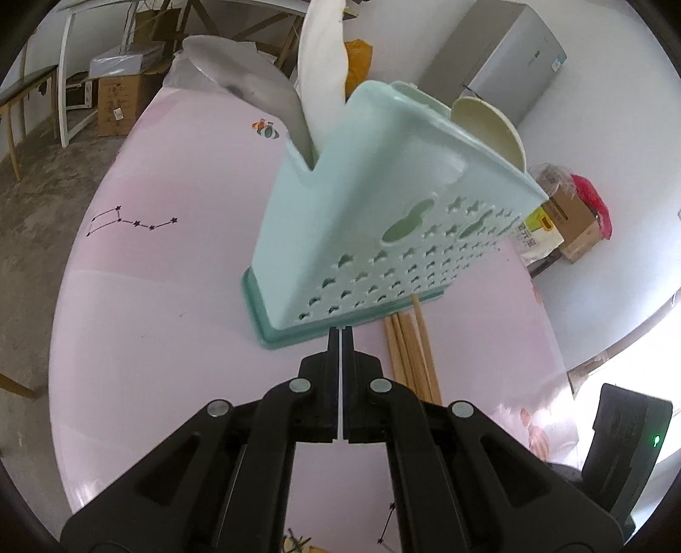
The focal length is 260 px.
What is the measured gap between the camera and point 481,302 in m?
0.28

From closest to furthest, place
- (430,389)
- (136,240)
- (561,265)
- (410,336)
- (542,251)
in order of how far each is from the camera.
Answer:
(136,240) → (430,389) → (410,336) → (542,251) → (561,265)

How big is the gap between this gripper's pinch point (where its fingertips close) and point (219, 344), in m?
0.07

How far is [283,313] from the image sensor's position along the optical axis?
128mm

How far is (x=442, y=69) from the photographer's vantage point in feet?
4.63

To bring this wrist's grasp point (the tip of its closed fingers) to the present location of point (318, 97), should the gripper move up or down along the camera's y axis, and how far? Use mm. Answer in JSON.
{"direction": "up", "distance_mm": 96}

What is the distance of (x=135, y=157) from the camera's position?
178mm

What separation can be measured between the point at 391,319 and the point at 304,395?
5.47 inches

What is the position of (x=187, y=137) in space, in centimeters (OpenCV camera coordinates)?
(-17.1, -14.7, 22.4)

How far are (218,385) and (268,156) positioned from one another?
237 mm

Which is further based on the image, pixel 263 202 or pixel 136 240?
pixel 263 202

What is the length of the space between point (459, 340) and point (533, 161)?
1.95 metres

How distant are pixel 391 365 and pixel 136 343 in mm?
169

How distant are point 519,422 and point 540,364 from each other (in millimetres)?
126

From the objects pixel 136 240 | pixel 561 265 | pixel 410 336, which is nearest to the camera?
pixel 136 240

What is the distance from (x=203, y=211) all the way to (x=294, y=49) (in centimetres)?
157.5

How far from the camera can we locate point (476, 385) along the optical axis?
0.20 metres

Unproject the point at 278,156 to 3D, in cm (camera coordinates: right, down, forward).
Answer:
(-7.2, -13.0, 27.0)

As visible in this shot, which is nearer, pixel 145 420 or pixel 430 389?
pixel 145 420

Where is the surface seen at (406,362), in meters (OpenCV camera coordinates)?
(0.048, 0.068, 0.182)

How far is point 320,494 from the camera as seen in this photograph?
0.345 feet

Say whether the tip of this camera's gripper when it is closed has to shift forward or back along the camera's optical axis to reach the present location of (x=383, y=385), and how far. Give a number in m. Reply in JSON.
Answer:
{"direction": "back", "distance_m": 0.054}

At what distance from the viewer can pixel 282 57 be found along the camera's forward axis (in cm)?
108.5

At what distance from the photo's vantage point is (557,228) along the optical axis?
1.02 metres

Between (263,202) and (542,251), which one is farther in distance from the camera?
(542,251)

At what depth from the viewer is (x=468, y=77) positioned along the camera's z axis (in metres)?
1.21

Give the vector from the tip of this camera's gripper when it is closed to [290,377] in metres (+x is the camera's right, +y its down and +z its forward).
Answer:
(-0.030, 0.028, 0.013)
